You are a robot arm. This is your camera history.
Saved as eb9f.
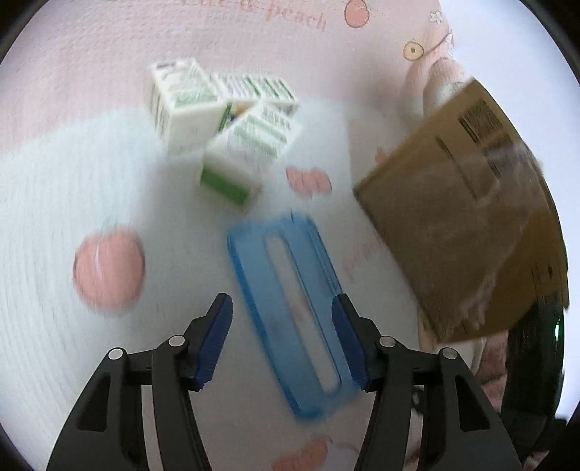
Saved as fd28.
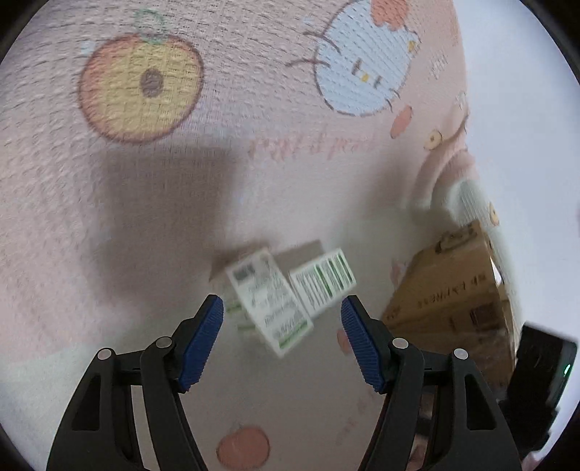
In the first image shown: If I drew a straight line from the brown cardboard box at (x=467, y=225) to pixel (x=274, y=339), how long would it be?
7.7 inches.

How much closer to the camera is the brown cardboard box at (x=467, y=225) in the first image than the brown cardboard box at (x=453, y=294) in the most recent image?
2.9 inches.

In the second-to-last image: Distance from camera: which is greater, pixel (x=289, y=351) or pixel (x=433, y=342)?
Pixel (x=433, y=342).

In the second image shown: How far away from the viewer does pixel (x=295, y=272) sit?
7.9 inches.

